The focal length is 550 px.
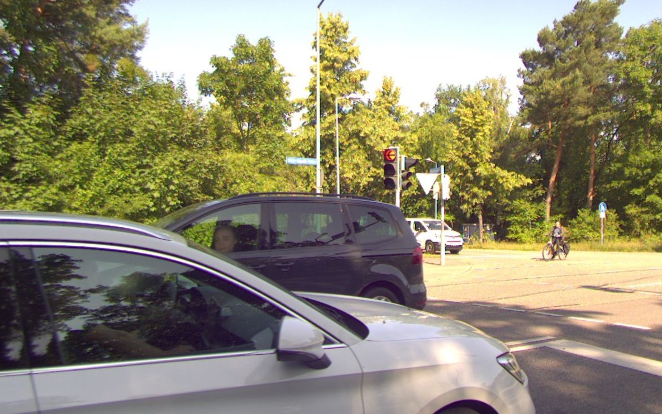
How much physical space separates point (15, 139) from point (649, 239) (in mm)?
33718

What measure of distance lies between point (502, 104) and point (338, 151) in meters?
24.7

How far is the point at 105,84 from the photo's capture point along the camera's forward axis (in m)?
21.3

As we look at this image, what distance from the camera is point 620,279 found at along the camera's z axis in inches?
510

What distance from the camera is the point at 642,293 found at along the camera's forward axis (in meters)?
10.4

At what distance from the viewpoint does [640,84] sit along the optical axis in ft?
117

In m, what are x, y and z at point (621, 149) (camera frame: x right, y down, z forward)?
(23.67, -4.53, 43.73)

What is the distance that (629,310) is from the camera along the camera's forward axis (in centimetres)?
817

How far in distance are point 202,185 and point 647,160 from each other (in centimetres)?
2993

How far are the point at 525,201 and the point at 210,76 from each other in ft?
85.6

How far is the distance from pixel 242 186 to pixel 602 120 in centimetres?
3304

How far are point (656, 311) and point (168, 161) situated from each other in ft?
42.7

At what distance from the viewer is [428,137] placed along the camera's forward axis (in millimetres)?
49211

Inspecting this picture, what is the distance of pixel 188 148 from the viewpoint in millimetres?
18157

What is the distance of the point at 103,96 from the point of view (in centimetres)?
1761

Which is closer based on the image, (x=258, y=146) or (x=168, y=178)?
(x=168, y=178)

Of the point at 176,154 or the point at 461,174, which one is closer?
the point at 176,154

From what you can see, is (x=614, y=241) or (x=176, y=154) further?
(x=614, y=241)

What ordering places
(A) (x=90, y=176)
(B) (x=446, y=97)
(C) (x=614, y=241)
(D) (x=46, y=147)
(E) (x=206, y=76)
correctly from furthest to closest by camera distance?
(B) (x=446, y=97), (C) (x=614, y=241), (E) (x=206, y=76), (D) (x=46, y=147), (A) (x=90, y=176)

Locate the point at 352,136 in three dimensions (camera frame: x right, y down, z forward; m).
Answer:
(1.21, -3.78, 30.61)

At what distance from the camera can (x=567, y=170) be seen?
4462cm

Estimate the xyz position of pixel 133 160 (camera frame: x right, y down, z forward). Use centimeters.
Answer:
(-577, -133, 1636)

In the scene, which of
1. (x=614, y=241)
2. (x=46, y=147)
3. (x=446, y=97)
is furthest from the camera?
(x=446, y=97)
